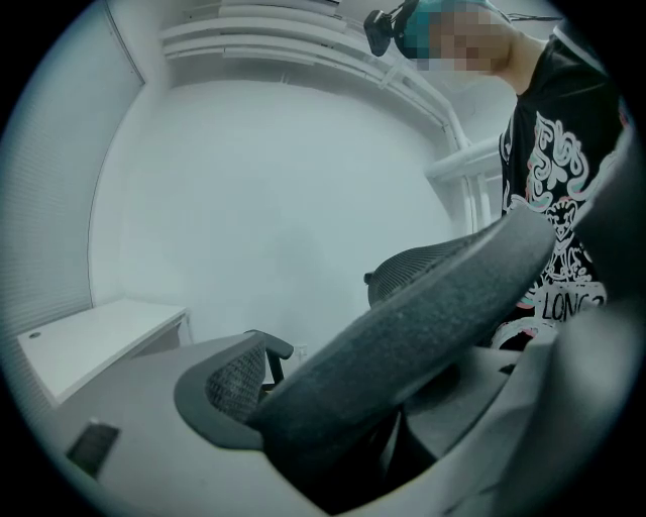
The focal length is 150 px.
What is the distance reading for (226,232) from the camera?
80.4cm

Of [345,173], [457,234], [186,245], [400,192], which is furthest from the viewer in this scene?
[457,234]

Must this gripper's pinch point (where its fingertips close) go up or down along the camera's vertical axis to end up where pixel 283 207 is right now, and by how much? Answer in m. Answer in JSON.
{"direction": "up", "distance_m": 0.368}

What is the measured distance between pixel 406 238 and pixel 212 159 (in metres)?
1.56

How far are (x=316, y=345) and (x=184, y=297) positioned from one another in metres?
0.93

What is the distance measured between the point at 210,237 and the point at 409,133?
2021 mm

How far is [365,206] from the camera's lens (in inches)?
42.24

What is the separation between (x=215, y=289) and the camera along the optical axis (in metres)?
0.80

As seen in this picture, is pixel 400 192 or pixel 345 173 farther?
pixel 400 192

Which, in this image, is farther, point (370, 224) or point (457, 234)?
point (457, 234)

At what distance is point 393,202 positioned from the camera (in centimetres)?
115.3

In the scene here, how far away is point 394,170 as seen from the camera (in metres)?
1.15

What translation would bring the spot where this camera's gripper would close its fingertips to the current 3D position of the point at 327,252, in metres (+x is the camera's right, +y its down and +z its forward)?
(0.017, -0.090, 0.885)

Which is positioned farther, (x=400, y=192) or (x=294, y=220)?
(x=400, y=192)

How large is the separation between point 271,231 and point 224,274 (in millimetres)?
378

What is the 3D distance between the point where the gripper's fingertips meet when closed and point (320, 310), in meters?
0.94

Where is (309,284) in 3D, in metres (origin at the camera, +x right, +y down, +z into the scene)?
(-0.092, 0.166, 0.967)

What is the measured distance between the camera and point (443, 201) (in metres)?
1.40

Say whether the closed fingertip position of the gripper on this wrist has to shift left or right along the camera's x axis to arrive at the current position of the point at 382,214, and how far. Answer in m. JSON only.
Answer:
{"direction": "right", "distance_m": 0.446}

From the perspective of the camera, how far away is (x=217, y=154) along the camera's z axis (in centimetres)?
74.4

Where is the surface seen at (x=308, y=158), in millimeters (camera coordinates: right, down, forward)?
(-104, -683, 923)

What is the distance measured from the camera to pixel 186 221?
0.72m

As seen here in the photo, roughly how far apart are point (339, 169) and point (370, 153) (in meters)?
0.35

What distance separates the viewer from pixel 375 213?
1.10 meters

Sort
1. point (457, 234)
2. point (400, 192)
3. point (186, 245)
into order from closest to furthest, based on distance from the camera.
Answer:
1. point (186, 245)
2. point (400, 192)
3. point (457, 234)

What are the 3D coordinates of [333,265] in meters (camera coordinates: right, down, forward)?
(0.066, 0.044, 1.013)

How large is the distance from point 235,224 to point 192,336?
0.78 metres
